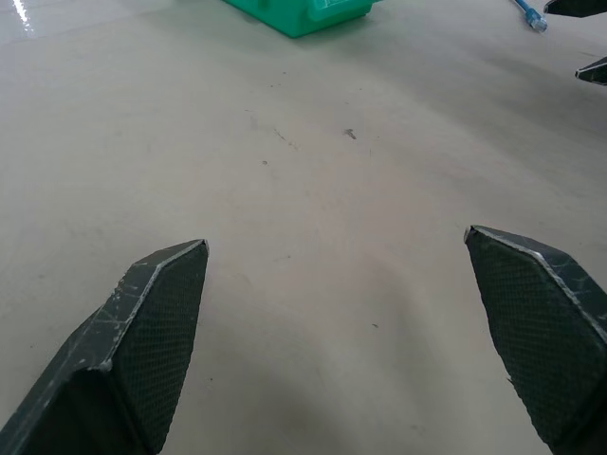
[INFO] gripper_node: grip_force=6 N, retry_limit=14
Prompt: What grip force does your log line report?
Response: The log line reports a grip force of 6 N.

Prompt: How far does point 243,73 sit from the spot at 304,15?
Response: That's roughly 2.7 inches.

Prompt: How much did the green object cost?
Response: Can't tell from a photo.

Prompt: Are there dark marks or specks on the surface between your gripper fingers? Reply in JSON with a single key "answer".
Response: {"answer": "yes"}

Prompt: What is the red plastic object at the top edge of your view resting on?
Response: The plastic object at the top edge is green, not red, and it rests on a pale, flat surface.

